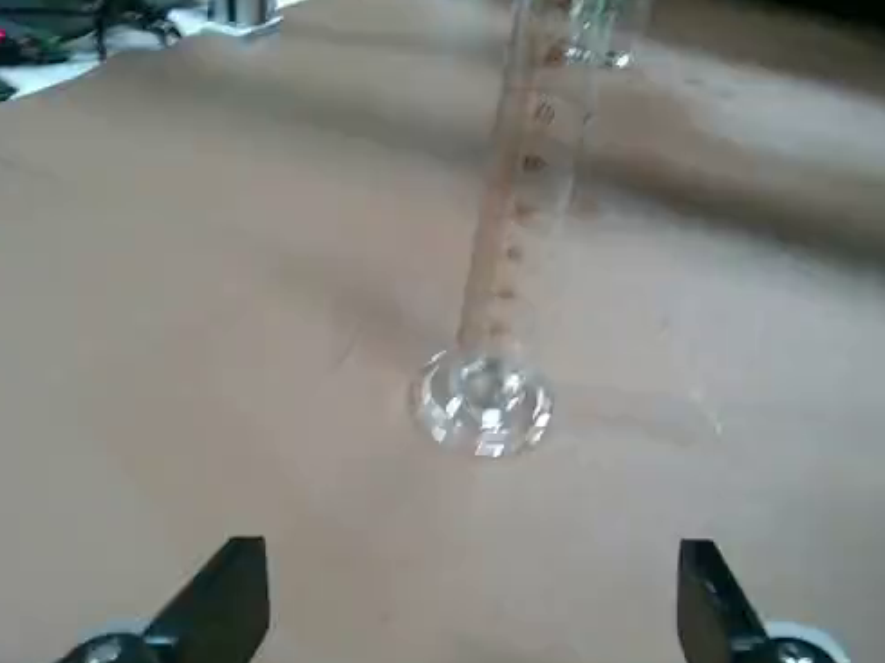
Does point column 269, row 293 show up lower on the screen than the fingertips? No.
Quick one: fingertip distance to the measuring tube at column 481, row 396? Around 0.140 m.
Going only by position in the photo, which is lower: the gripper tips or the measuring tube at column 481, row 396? The gripper tips.
